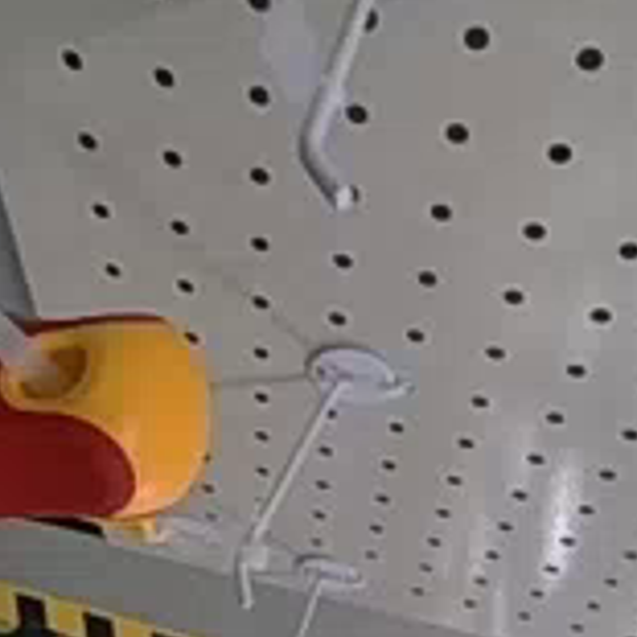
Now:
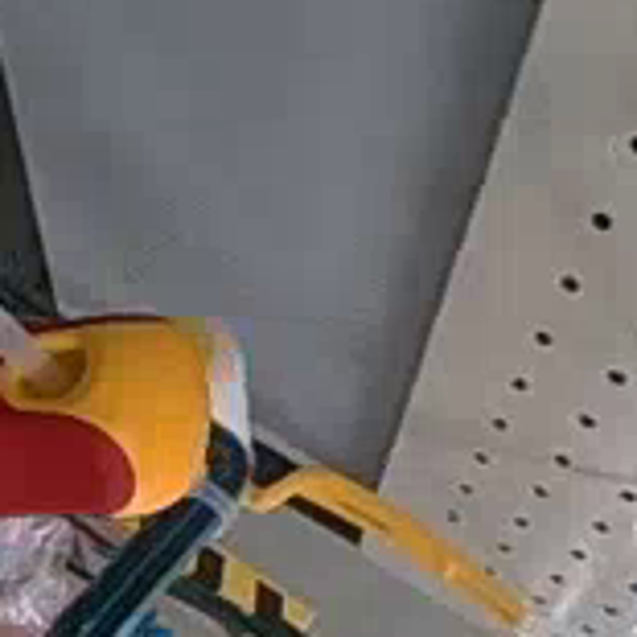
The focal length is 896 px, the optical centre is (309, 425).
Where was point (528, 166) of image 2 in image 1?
[7, 110]
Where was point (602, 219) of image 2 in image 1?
[87, 140]
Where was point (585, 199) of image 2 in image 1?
[70, 129]
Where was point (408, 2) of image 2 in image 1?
out of view
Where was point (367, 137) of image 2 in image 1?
out of view
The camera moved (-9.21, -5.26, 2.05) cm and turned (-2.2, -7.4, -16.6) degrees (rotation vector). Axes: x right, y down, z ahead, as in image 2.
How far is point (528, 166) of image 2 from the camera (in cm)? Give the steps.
Match in image 1: (7, 110)
Lens distortion: small
With the camera's turn undone = (7, 110) rotated by (2.2, 7.4, 16.6) degrees = (231, 24)
Parallax in x = 231 - 528 = -297 px
Pixels from centre = 231 - 309 = -78 px
Depth = (focal length * move right - pixels from centre * move ahead) / parallax = (896 * (-9.21) - (-78) * 2.05) / (-297) = (-8252.16 - (-159.9)) / (-297) = -8092.26 / (-297) = 27.2 cm
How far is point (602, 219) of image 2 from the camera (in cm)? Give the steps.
Match in image 1: (87, 140)
Lens distortion: small
With the camera's turn undone = (87, 140) rotated by (2.2, 7.4, 16.6) degrees = (297, 72)
Parallax in x = 297 - 602 = -305 px
Pixels from centre = 297 - 309 = -12 px
Depth = (focal length * move right - pixels from centre * move ahead) / parallax = (896 * (-9.21) - (-12) * 2.05) / (-305) = (-8252.16 - (-24.6)) / (-305) = -8227.56 / (-305) = 27.0 cm
